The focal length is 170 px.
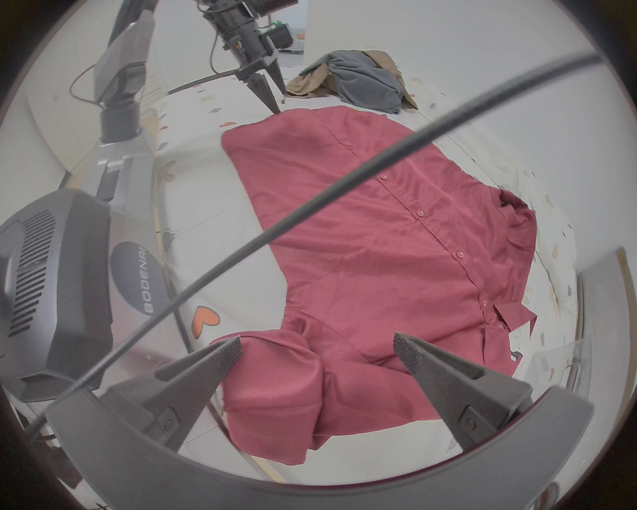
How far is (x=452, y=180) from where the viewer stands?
0.979 feet

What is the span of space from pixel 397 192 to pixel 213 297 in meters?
0.317

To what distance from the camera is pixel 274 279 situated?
19.6cm

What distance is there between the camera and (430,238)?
0.759ft

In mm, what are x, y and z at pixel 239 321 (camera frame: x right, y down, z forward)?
(-88, 75, 174)

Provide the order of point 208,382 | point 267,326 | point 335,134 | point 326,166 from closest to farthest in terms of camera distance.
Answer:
point 208,382, point 267,326, point 326,166, point 335,134

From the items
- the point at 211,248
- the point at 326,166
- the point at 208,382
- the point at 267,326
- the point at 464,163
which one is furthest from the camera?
the point at 464,163

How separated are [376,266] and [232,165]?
0.292 metres

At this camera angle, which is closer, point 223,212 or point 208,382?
point 208,382

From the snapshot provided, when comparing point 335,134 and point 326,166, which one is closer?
point 326,166

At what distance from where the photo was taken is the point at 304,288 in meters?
0.179

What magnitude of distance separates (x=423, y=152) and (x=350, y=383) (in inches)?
17.24

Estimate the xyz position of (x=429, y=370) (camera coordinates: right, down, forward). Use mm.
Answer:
(48, 50, 57)

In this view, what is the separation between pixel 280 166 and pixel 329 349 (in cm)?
26.6

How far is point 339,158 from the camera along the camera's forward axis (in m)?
0.288

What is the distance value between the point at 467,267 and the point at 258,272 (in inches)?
11.68

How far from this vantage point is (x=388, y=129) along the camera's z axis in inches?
13.32

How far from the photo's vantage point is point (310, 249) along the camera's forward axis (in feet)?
0.673

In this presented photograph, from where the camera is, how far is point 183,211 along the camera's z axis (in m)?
0.225

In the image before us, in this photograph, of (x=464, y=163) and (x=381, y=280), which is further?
(x=464, y=163)

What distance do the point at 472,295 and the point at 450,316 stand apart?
0.206 feet

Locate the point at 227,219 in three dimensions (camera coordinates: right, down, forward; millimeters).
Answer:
(-127, -49, 223)

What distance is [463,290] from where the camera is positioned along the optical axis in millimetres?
195
